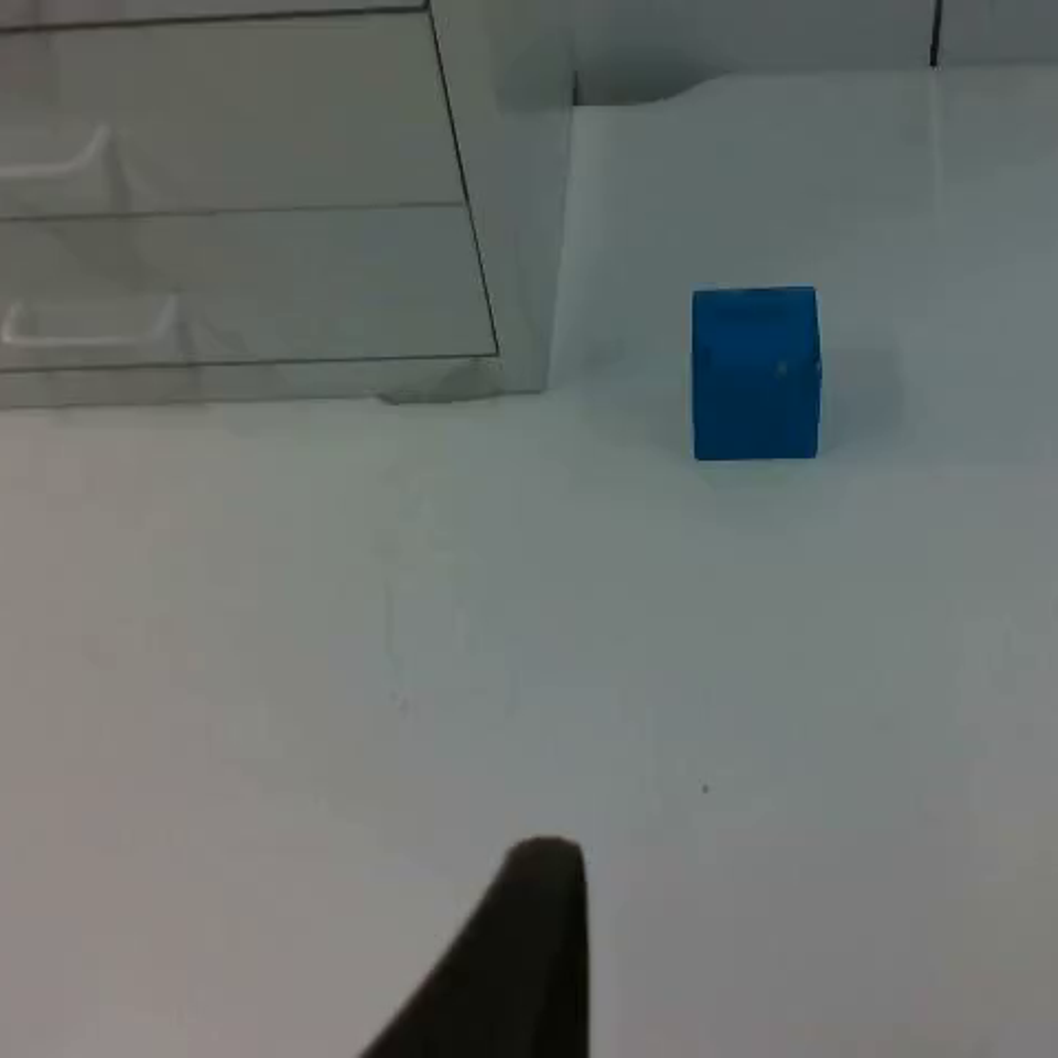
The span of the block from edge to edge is 2.0 inches.
